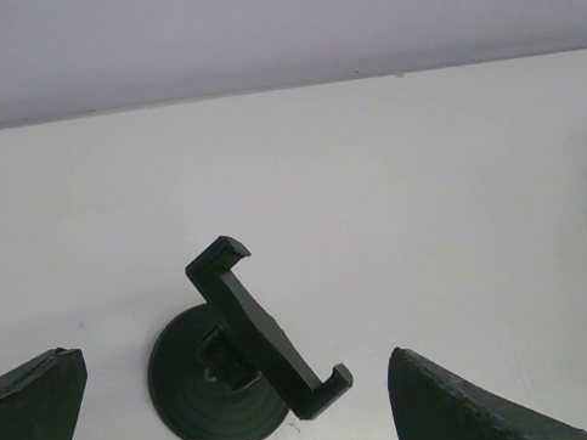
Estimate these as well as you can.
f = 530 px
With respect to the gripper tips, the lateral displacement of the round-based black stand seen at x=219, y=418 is 14 mm to the left.
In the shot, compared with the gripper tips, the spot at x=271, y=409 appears lower.
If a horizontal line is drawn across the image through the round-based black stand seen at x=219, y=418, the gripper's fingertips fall above it.
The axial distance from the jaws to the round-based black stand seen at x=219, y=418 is 98 mm.
